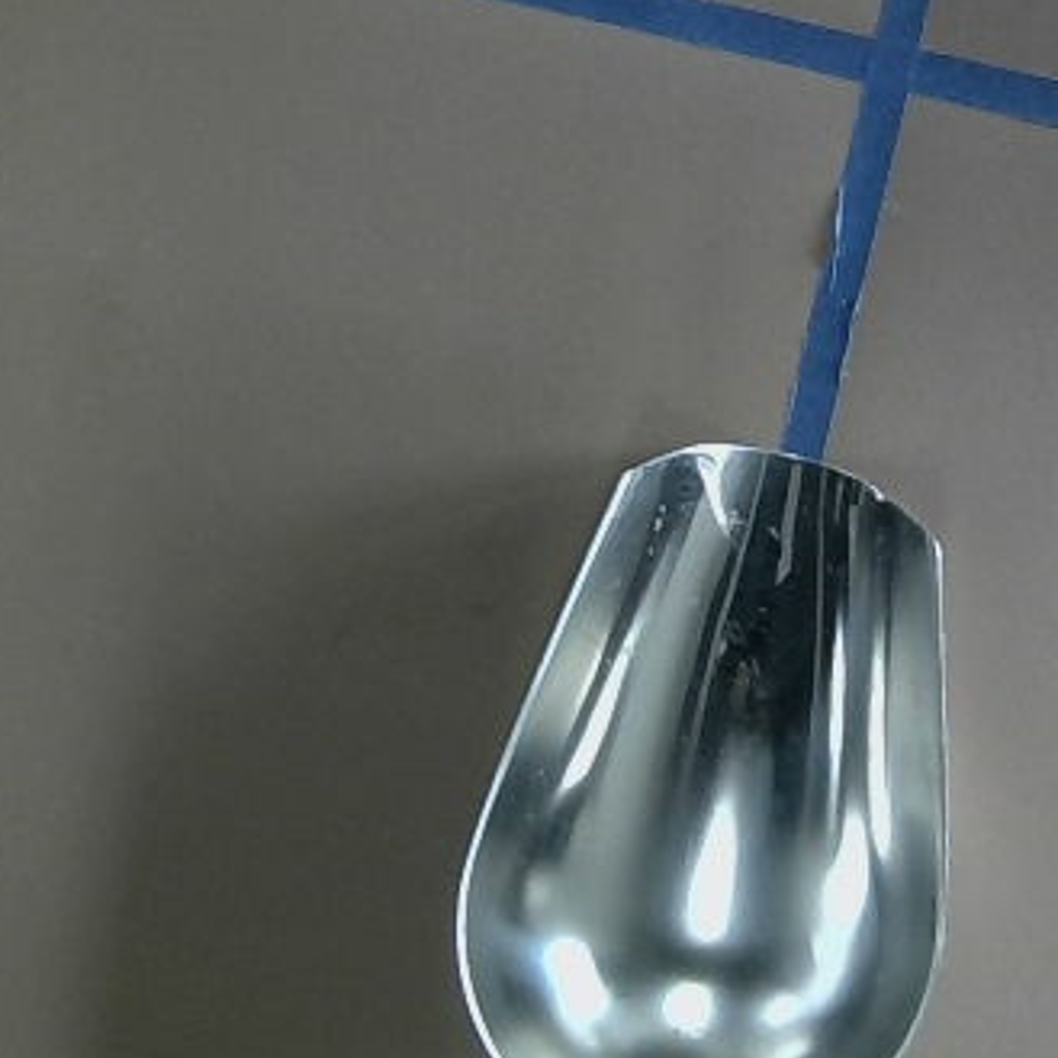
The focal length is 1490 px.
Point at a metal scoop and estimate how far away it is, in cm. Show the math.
Location: (702, 873)
Endpoints: (476, 833), (928, 983)
Apparent size = √((928 - 476)² + (983 - 833)²) = 476 px
True size ≈ 9.8 cm
Distance from the camera = focal length · true size / apparent size = 1490 · 9.8 / 476 = 30.7 cm
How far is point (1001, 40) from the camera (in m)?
0.334
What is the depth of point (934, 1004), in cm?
34.5
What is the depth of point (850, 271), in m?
0.336
